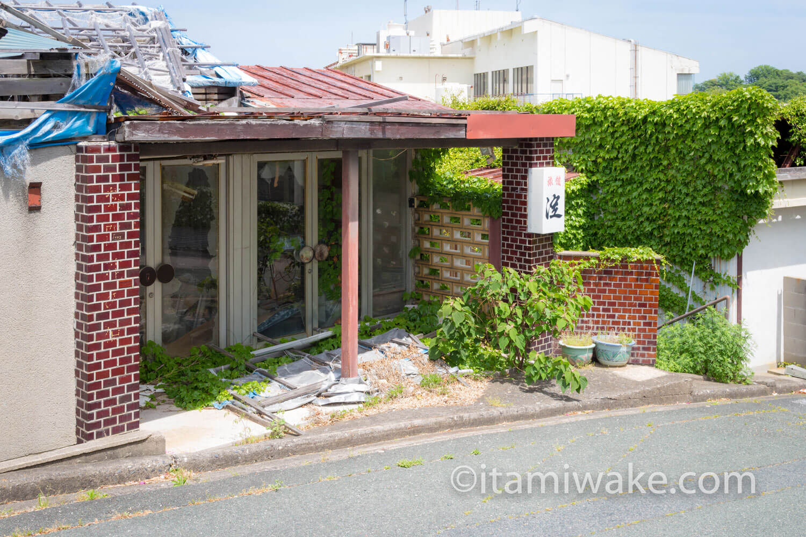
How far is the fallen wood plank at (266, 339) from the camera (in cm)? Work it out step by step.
Endpoints: (252, 333), (279, 343)
Physical span ≈ 34.6 cm
Apparent span = √((279 - 252)² + (343 - 333)²) = 29 px
Focal length ≈ 750 px
Depth = focal length · physical span / apparent span = 750 · 34.6 / 29 = 894.8 cm
